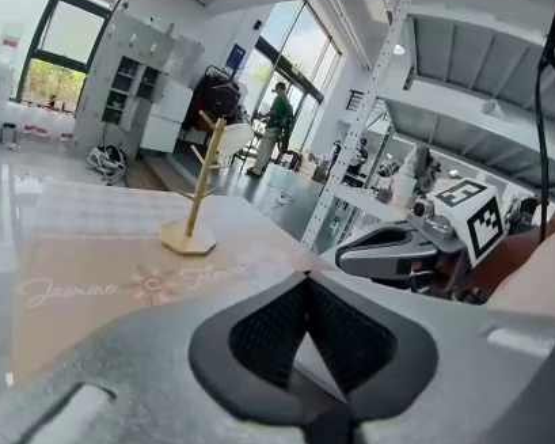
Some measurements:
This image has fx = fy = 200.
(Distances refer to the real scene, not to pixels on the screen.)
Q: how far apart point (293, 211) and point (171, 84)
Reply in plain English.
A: That's roughly 2.41m.
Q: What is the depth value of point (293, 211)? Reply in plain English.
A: 2.81m, roughly.
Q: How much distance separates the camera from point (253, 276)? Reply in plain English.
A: 0.56m, roughly.
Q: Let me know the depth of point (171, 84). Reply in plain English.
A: Roughly 2.26m from the viewpoint.
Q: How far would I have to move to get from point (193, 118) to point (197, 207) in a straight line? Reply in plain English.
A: 3.07m or so.
